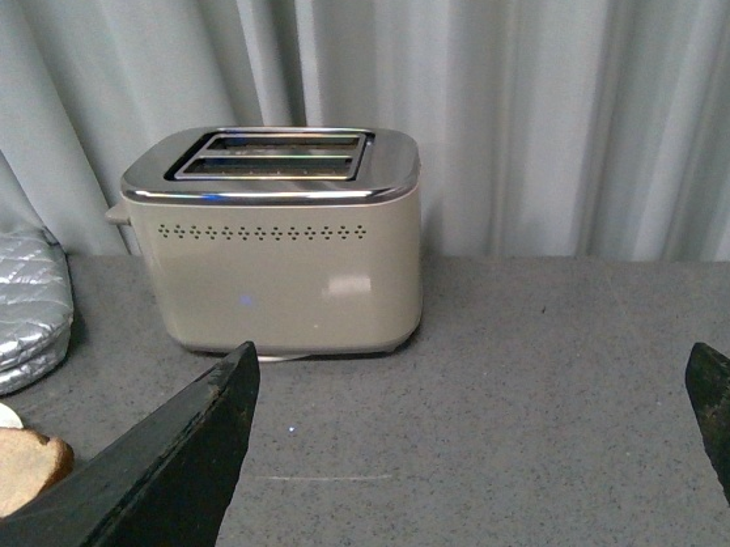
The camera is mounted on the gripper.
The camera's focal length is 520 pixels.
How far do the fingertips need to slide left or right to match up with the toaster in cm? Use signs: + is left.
+12.2
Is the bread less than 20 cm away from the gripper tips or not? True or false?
false
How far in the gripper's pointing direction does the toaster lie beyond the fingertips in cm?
28.8
